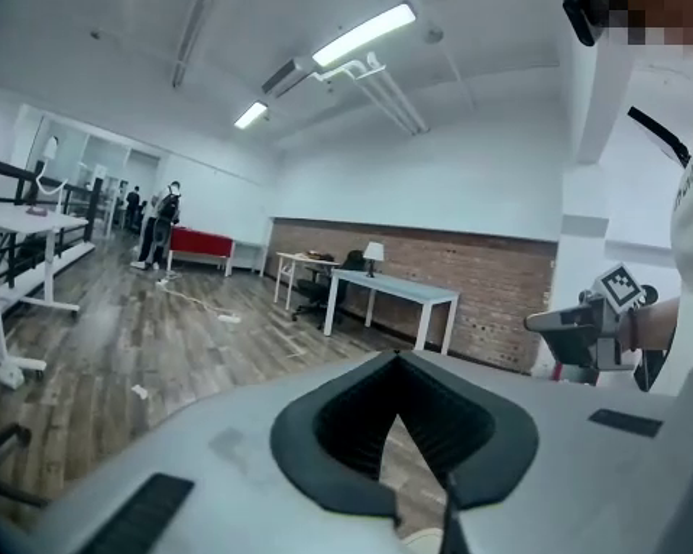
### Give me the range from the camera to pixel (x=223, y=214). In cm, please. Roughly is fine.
457 cm.

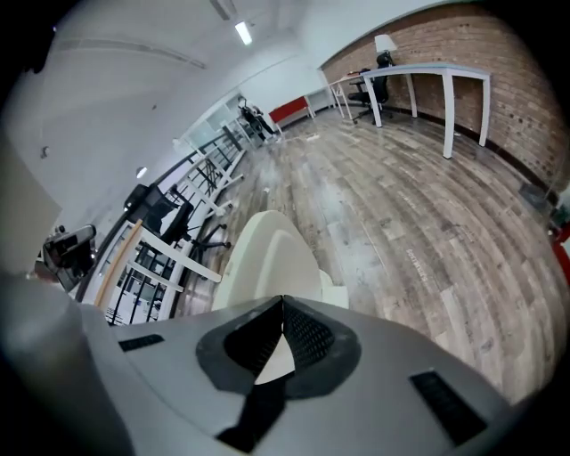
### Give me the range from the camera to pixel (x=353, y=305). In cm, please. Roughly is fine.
52 cm.

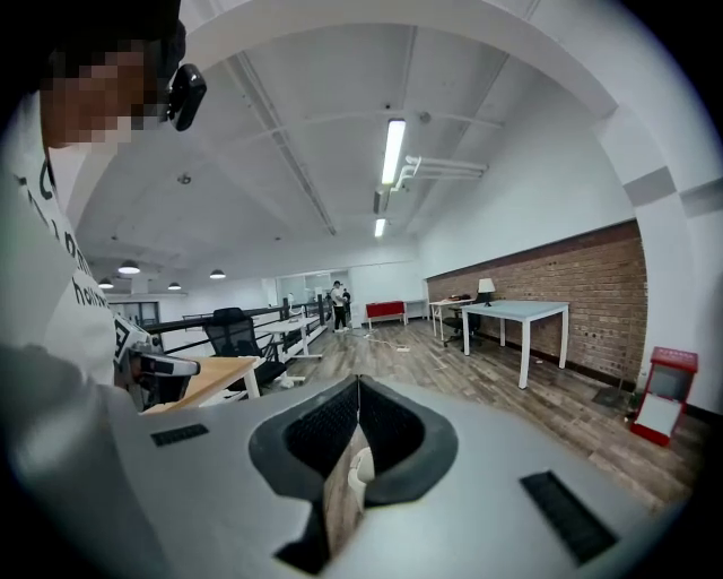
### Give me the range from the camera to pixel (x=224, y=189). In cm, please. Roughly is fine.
258 cm.

